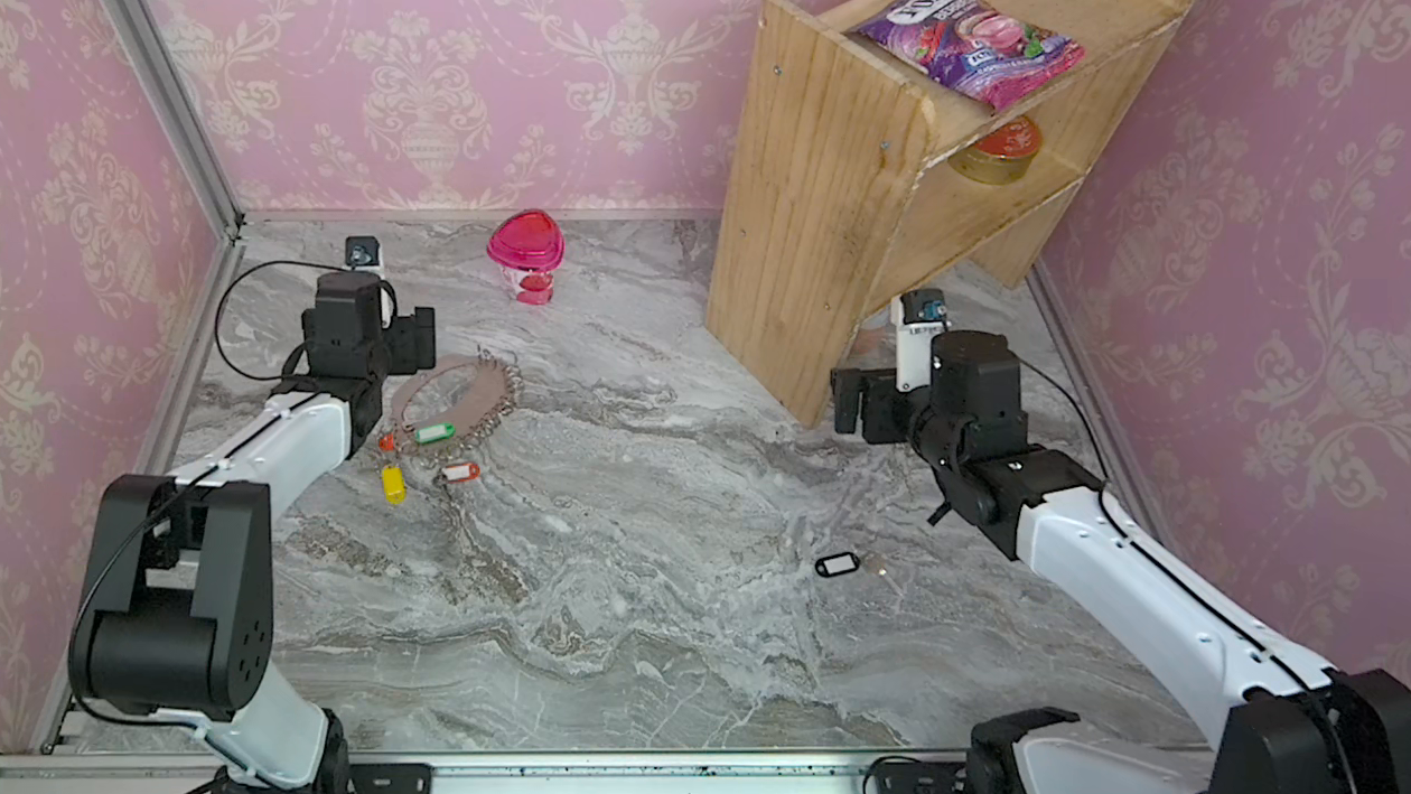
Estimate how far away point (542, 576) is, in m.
0.889
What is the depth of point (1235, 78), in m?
0.889
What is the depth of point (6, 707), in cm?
80.0
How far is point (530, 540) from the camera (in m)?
0.918
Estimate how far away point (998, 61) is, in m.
0.714
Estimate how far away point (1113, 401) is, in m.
1.071
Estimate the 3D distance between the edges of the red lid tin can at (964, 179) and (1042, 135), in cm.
10.1
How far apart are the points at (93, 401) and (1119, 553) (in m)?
0.993
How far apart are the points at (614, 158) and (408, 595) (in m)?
0.644
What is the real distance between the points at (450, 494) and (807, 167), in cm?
53.1
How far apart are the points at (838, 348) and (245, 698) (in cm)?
63.5
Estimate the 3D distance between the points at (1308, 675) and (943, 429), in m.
0.290
